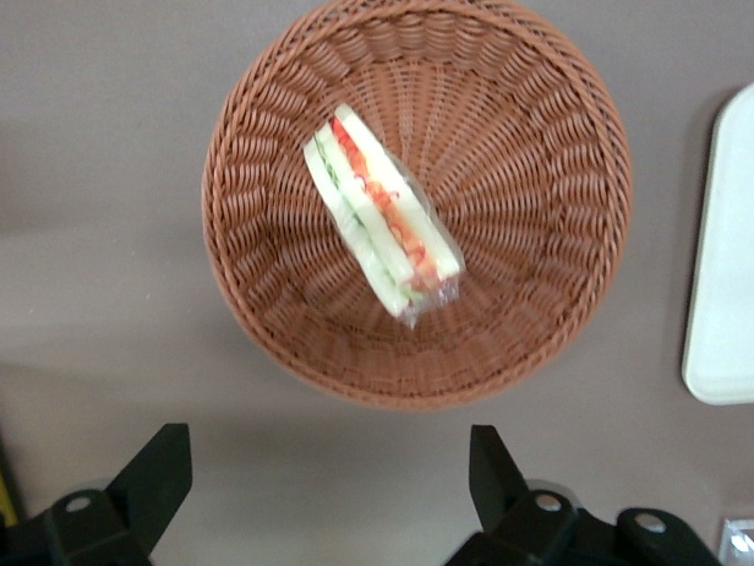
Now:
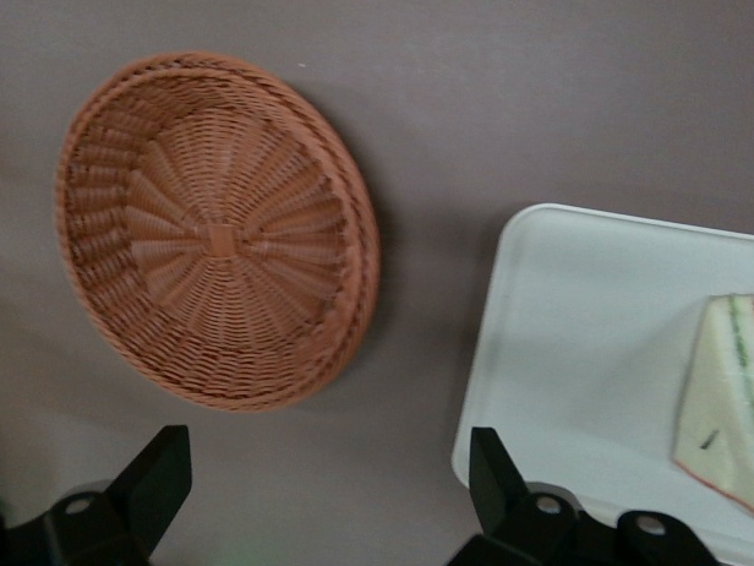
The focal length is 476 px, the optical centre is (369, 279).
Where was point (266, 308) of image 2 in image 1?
[464, 280]
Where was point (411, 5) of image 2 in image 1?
out of view
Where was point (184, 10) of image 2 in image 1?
out of view
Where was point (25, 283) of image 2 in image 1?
[127, 347]
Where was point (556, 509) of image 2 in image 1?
on the gripper
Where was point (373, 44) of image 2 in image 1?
out of view
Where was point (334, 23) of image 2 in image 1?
out of view
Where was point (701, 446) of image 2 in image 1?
out of view
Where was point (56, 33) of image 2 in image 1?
[138, 20]
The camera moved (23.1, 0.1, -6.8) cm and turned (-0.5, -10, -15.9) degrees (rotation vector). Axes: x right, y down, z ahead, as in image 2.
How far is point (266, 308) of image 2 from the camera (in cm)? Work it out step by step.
Same point in image 1: (464, 280)
Lens distortion: small
With the camera's turn undone = (464, 280) rotated by (0.5, 10, 15.9) degrees = (550, 315)
Parallax in x = 550 − 266 = 284 px
Pixels from centre = 550 − 369 = 181 px
Depth = (focal length × move right − pixels from centre × move ahead) ÷ parallax = (476 × 23.1 − 181 × (-6.8)) ÷ 284 = (10995.6 − (-1230.8)) ÷ 284 = 12226.4 ÷ 284 = 43.1 cm
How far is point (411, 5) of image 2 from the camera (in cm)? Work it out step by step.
Same point in image 1: out of view, so can't triangulate
Depth by eye ≈ 34.2 cm
